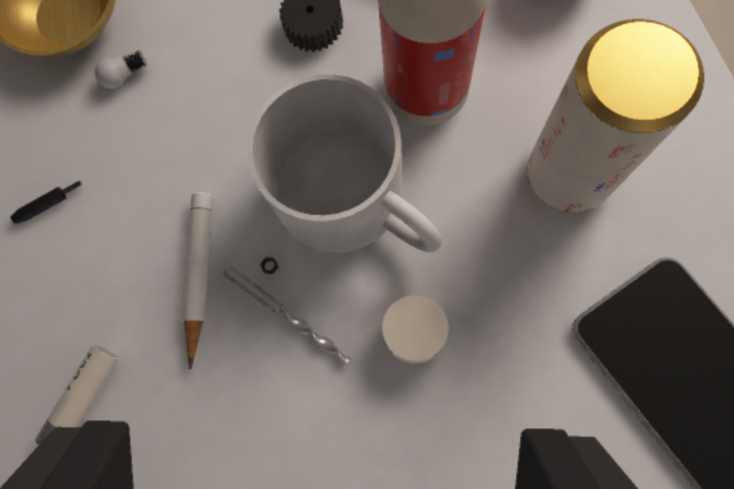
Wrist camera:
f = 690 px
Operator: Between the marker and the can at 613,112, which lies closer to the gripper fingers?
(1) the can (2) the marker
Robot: 1
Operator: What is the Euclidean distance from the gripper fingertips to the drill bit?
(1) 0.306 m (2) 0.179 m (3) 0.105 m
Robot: 1
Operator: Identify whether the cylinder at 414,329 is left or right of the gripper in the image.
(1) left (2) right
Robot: 2
